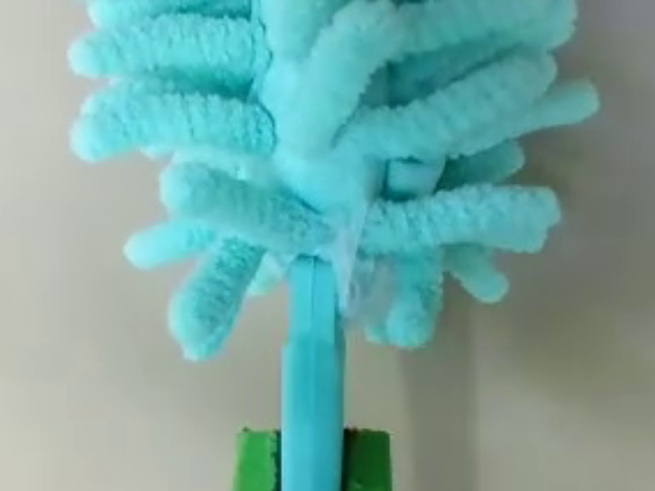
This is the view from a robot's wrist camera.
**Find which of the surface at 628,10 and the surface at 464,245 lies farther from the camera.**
the surface at 628,10

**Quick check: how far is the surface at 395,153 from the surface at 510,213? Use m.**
approx. 0.019 m

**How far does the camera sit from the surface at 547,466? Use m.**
approx. 0.201 m

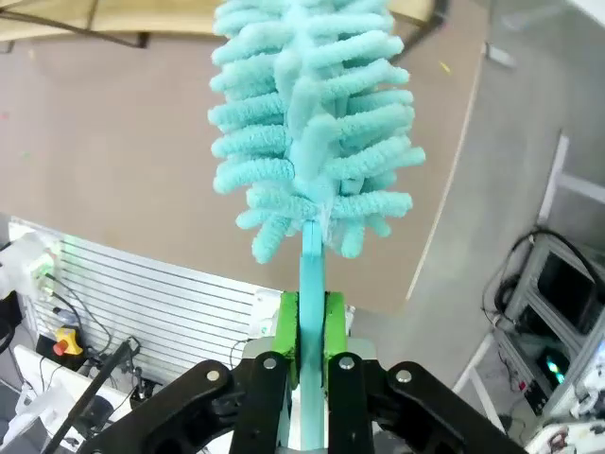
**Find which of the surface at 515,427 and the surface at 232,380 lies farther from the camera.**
the surface at 515,427

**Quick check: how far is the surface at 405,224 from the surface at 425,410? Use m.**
approx. 0.509 m

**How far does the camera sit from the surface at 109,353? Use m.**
approx. 0.904 m

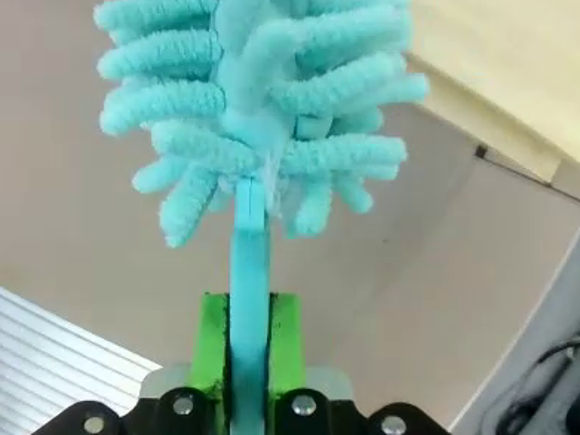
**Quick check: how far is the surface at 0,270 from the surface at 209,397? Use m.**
approx. 0.578 m

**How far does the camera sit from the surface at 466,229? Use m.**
approx. 0.589 m

